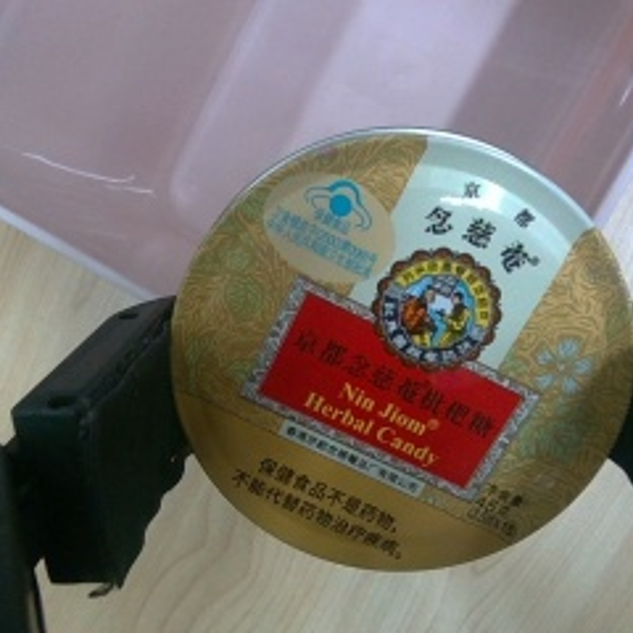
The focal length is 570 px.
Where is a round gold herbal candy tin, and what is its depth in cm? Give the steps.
Location: (404, 346)
Endpoints: (403, 130), (403, 568)
Size in the image = 568 − 130 = 438 px
Physical size ≈ 6.8 cm
Distance = focal length × physical size ÷ size in the image = 570 × 6.8 ÷ 438 = 8.8 cm
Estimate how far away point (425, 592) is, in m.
0.262
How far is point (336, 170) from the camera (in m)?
0.078
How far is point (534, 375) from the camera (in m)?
0.084
